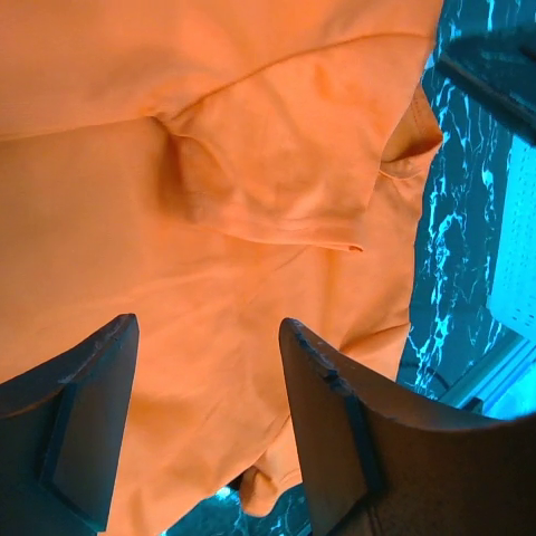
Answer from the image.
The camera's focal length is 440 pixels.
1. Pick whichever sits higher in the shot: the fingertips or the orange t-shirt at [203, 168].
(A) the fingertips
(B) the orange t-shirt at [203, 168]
(B)
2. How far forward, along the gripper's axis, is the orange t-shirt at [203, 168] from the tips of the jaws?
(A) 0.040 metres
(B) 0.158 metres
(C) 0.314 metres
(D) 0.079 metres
(D)
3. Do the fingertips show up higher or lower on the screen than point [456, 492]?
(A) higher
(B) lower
(A)
